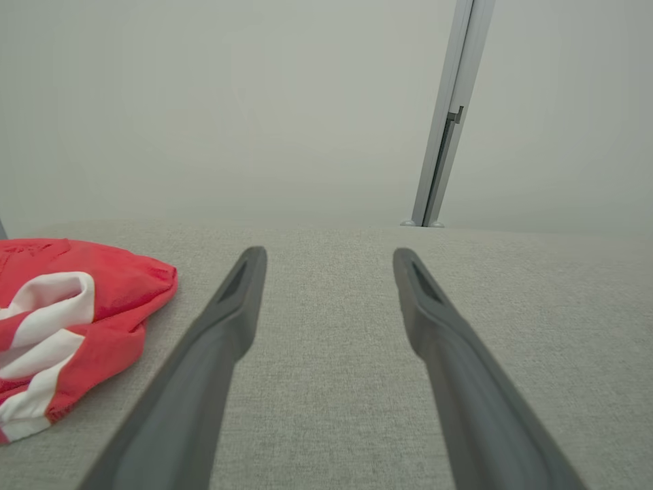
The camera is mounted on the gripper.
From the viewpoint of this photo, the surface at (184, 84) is 63.0 cm away.
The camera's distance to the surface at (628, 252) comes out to 44.3 cm.
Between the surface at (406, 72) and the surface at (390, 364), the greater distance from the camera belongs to the surface at (406, 72).
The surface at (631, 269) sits 39.0 cm from the camera.
